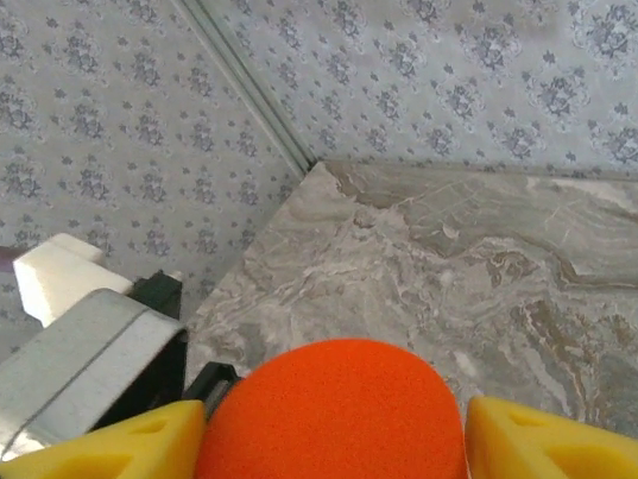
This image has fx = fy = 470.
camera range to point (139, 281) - 0.119 m
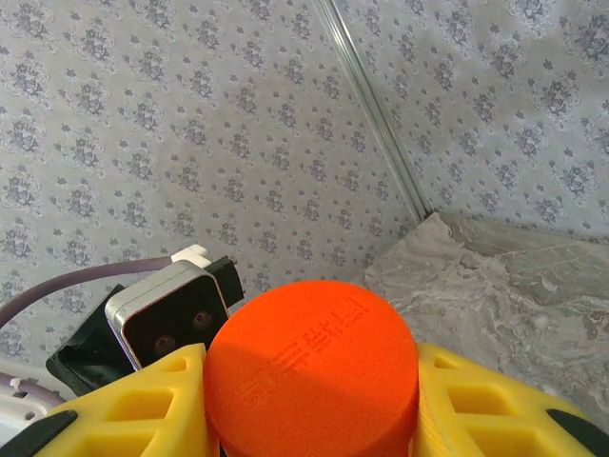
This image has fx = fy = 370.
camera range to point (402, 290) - 0.690 m
